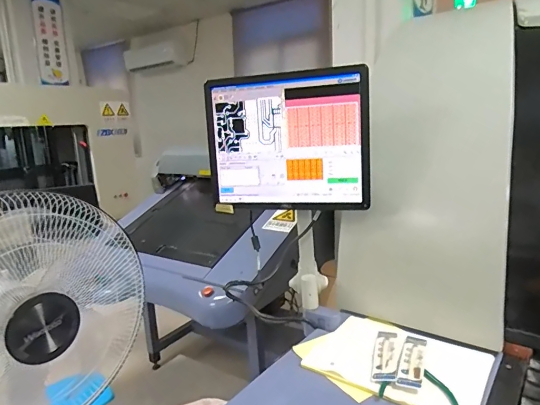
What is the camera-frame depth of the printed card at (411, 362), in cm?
76.9
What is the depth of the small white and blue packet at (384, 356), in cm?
79.3
